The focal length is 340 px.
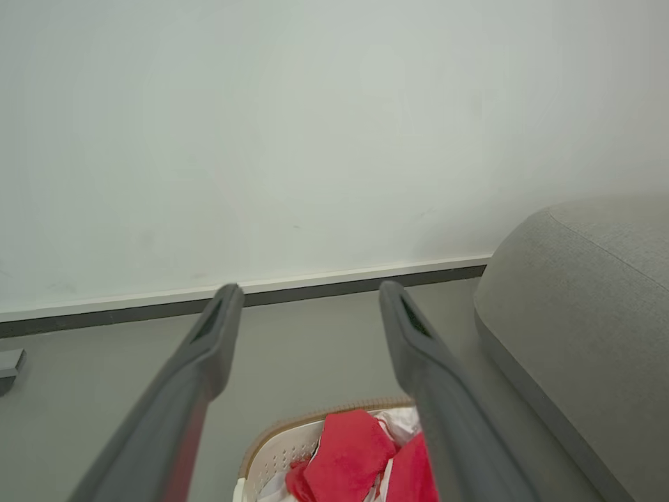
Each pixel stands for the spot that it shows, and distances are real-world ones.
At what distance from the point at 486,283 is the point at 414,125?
1.079ft

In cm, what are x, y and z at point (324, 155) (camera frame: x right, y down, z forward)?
(-2.0, -17.8, 64.6)

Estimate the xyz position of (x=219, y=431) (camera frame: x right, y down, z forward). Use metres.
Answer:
(-0.189, 0.299, 0.528)

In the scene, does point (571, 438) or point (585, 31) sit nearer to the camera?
point (571, 438)

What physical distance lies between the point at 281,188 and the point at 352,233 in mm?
196

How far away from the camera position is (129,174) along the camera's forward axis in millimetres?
549

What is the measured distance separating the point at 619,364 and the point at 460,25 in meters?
0.568

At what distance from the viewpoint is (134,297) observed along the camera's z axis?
26.16 inches

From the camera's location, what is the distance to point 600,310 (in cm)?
46.3

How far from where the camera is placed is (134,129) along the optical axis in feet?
1.697

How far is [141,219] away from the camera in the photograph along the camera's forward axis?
1.952ft

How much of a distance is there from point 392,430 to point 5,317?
0.740 metres

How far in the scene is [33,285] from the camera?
0.587 meters

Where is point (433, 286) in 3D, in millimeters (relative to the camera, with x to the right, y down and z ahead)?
(262, 95, 923)

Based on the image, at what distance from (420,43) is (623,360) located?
556 millimetres

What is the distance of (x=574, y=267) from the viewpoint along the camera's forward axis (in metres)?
0.503

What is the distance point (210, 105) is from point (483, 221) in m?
0.676

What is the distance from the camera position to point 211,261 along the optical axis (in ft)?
2.247

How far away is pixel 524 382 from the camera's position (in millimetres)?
598

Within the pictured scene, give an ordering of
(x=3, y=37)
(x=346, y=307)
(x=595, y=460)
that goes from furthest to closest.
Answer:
(x=346, y=307) → (x=595, y=460) → (x=3, y=37)

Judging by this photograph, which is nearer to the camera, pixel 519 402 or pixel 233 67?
pixel 233 67

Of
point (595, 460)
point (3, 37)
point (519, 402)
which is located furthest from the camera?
point (519, 402)

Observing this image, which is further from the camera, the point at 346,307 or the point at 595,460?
the point at 346,307
